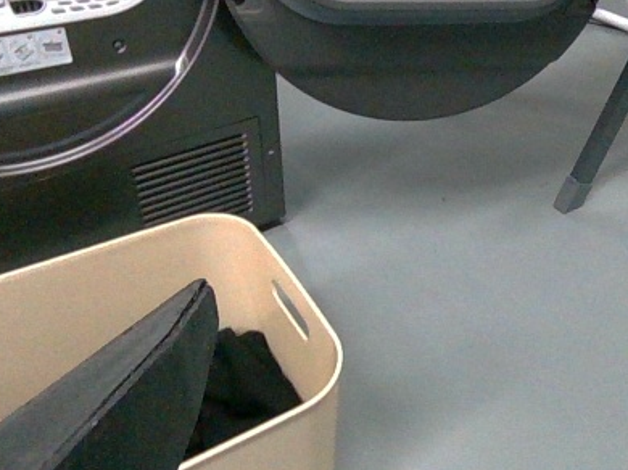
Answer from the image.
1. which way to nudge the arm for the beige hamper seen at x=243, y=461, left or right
Left.
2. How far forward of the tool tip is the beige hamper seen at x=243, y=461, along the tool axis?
~20.2 cm.
